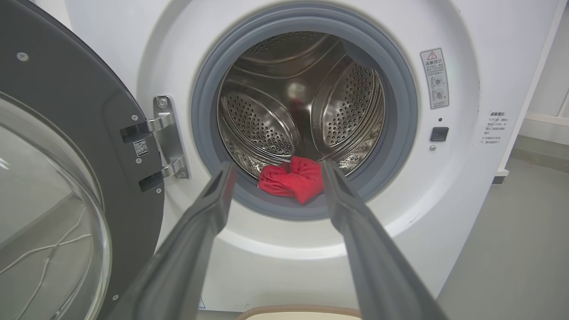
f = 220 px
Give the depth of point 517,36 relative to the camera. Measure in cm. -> 24.3cm
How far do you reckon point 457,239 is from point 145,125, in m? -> 0.544m
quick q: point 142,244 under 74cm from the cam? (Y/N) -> Y
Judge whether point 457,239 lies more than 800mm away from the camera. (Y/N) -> N
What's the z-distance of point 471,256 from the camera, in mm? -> 675mm
